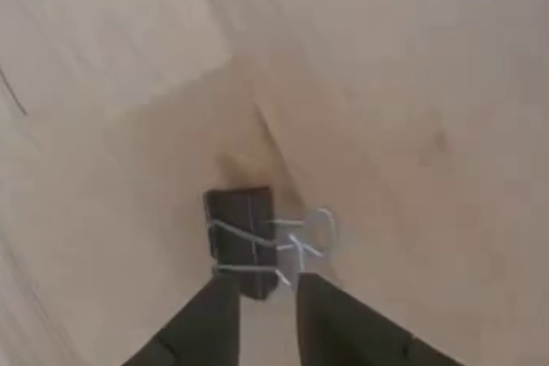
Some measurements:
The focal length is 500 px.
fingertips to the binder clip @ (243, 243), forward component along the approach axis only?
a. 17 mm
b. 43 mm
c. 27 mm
b.
